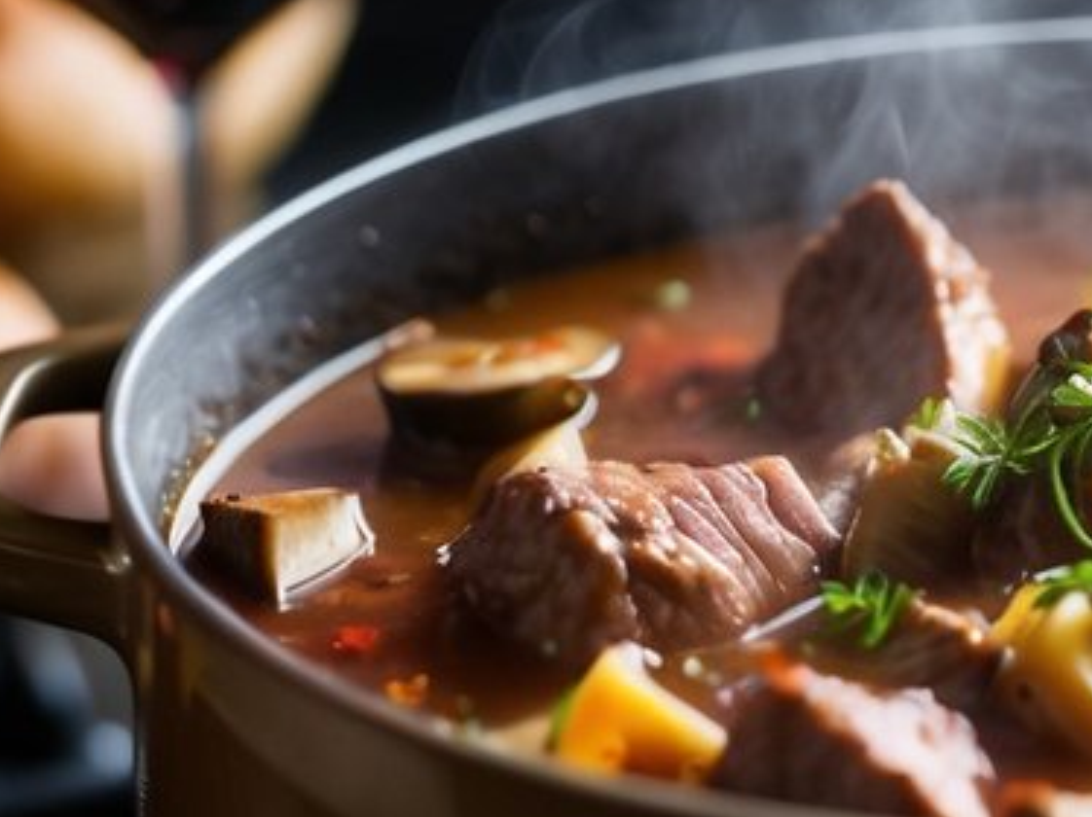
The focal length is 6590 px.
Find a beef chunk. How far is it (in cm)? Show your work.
Pixel: (640, 555)
Endpoints: (451, 573), (830, 535)
Size in the image = sqrt((830 - 451)^2 + (573 - 535)^2) = 381 px
Physical size ≈ 4.6 cm
Distance from the camera = focal length * physical size / size in the image = 6590 * 4.6 / 381 = 79.6 cm
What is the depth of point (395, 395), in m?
0.86
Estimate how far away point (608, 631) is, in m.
0.79
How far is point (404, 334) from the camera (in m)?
0.90
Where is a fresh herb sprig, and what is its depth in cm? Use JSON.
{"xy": [1073, 427], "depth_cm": 80.2}
